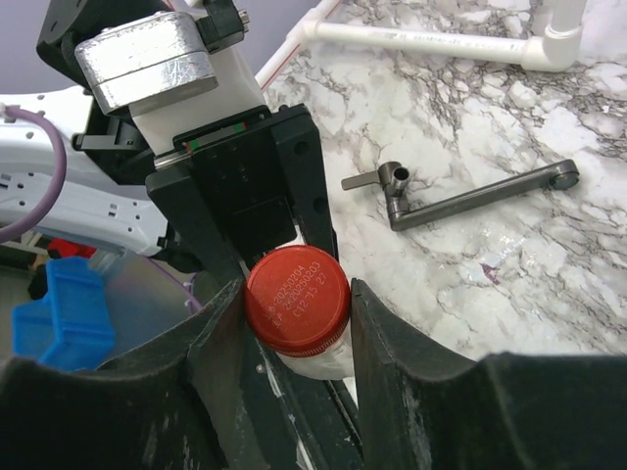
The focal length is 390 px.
[request] On which side, left or right, of the fingers is the metal crank handle at (470,196)?
[reply] right
[request] Are the gripper fingertips closer than 3 centimeters to the cap at (299,299)?
[reply] Yes.
[request] How much farther forward along the gripper's pointing direction is the metal crank handle at (470,196) than the fingertips (cm)? Number only.
[reply] 21.4
